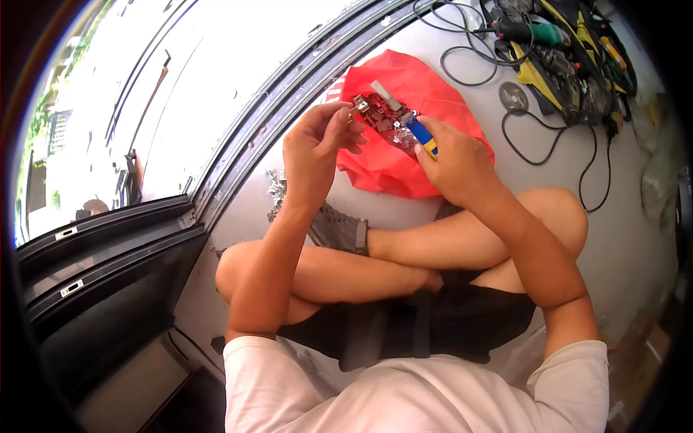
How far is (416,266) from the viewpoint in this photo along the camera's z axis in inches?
17.29

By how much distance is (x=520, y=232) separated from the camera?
0.710 feet

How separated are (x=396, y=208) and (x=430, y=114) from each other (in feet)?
0.79

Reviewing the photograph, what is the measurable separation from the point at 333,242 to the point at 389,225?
0.16m

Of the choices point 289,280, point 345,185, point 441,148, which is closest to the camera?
point 441,148

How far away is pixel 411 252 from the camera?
42.6 centimetres

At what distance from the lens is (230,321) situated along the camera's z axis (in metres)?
0.28

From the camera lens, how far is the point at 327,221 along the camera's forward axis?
462 mm

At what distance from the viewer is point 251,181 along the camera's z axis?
57.8 cm

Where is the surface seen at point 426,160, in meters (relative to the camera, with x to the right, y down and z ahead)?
(0.093, -0.079, 0.267)

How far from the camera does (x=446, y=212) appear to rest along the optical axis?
449 millimetres

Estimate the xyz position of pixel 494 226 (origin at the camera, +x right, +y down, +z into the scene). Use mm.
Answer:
(177, 5, 243)

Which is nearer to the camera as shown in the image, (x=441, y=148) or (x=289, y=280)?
(x=441, y=148)

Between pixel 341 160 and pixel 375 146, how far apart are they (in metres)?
0.08

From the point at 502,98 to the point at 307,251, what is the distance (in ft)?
2.00

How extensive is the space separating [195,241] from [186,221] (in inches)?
2.96

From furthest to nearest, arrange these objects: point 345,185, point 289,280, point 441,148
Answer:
point 345,185
point 289,280
point 441,148

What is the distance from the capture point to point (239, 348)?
0.799 feet

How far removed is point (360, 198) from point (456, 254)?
0.27 metres

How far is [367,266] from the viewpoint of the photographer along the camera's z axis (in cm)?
43.8

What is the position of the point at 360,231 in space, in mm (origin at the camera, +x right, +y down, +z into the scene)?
(12, 20, 463)

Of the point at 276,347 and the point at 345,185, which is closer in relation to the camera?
the point at 276,347
